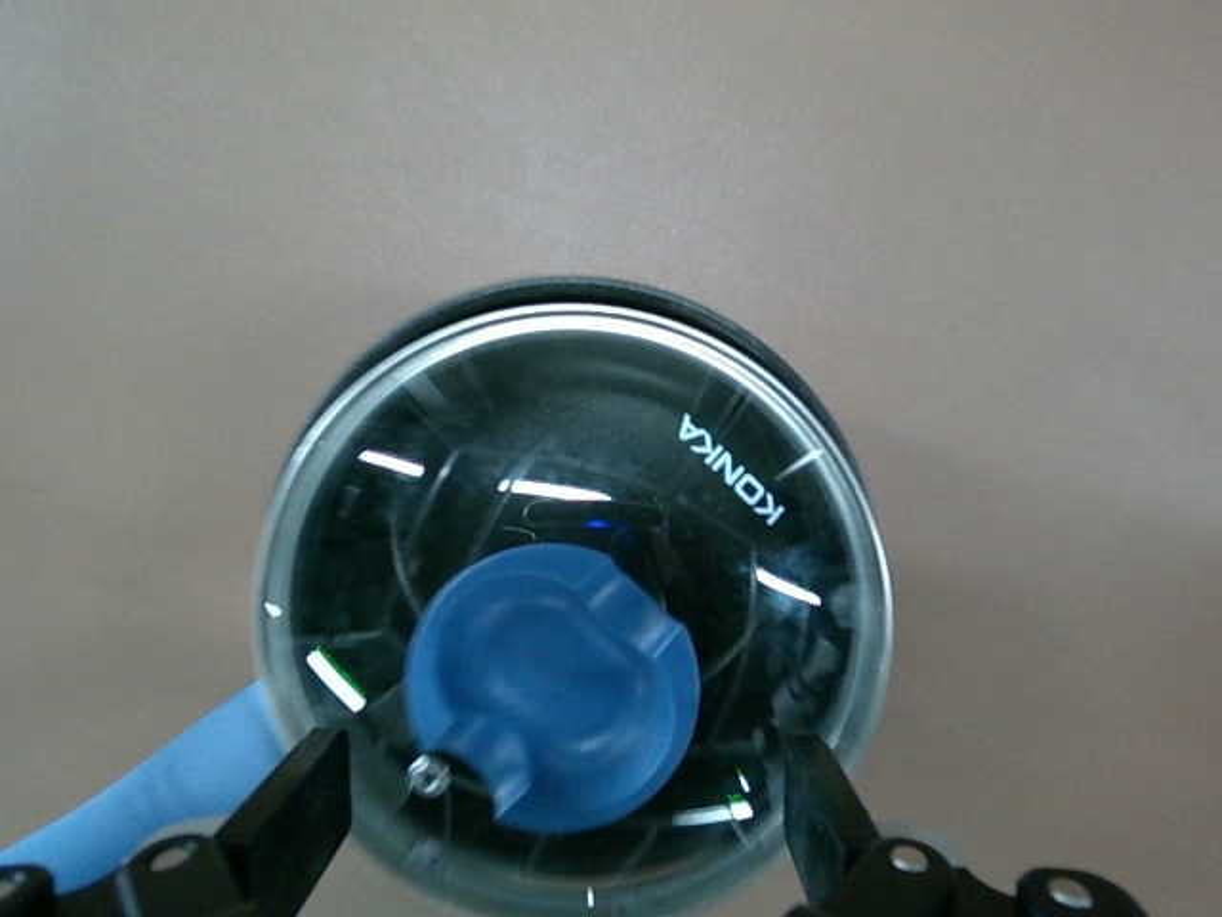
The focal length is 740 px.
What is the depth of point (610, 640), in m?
0.161
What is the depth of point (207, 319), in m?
0.279
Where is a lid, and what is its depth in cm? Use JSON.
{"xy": [554, 434], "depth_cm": 18.5}
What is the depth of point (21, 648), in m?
0.296
